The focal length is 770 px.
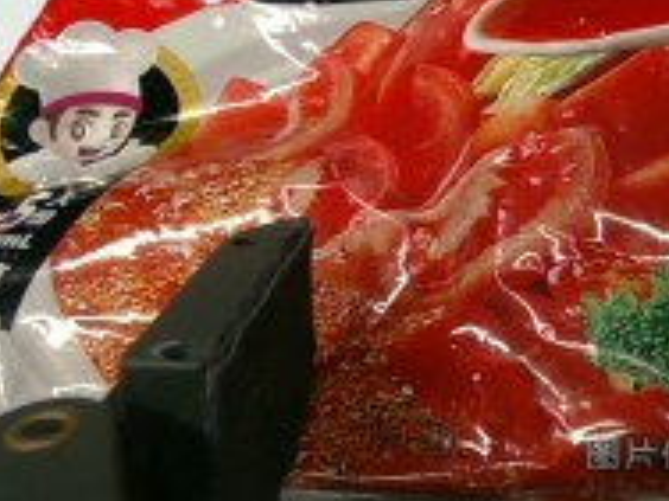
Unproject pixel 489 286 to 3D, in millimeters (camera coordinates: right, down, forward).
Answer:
(20, 5, 97)

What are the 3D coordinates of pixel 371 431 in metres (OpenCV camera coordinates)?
(0.004, 0.020, 0.086)

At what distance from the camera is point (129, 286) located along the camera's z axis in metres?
0.108

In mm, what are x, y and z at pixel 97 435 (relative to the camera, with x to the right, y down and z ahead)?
(-19, 15, 67)

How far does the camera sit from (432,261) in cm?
10.3

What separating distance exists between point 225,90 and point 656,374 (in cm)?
9.3

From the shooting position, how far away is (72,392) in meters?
0.097

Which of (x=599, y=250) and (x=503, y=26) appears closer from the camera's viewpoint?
(x=599, y=250)

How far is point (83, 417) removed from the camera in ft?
0.227

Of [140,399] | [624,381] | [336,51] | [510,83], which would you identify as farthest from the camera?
[336,51]

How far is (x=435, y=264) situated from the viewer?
10.3 cm

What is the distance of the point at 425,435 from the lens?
0.291 feet

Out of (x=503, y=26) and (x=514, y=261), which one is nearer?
(x=514, y=261)

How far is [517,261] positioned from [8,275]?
7.5 cm

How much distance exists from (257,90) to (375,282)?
63mm

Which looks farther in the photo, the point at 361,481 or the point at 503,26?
the point at 503,26

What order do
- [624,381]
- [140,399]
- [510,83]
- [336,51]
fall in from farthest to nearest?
[336,51] > [510,83] > [624,381] > [140,399]

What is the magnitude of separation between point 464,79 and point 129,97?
6.5 cm

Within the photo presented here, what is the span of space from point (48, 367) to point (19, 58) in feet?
0.248

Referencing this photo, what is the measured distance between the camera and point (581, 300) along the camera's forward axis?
9.4 cm

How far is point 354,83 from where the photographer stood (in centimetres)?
13.8

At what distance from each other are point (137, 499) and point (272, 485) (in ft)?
0.060

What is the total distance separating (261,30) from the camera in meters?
0.151
